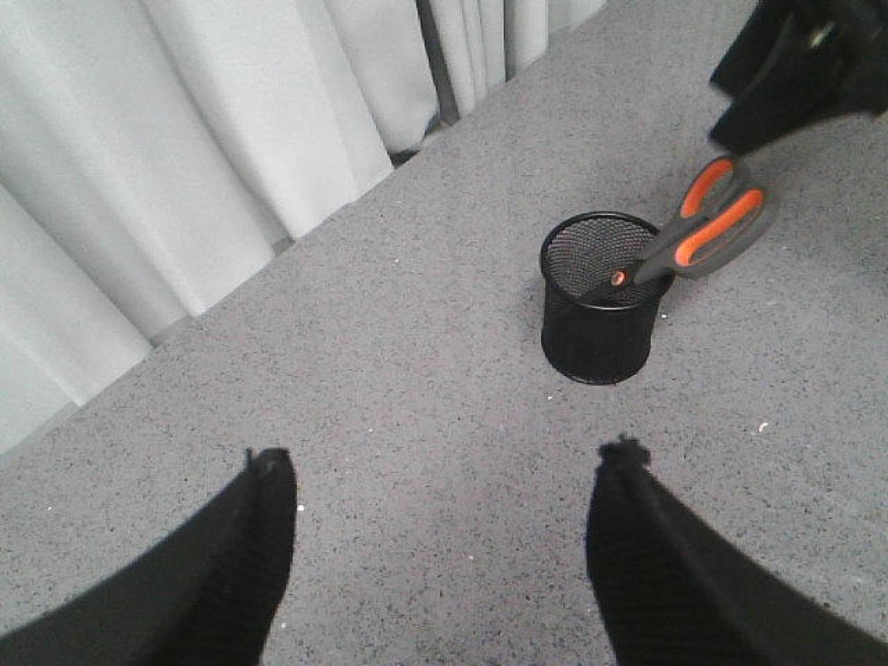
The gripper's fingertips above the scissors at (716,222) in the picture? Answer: No.
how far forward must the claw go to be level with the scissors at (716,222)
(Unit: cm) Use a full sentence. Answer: The gripper's remaining advance to be level with the scissors at (716,222) is 29.7 cm.
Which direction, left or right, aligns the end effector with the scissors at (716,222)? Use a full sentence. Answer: To bring the tool in line with the scissors at (716,222), nudge it right.
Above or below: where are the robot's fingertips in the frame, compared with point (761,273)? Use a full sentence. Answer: In the frame, the robot's fingertips are below point (761,273).
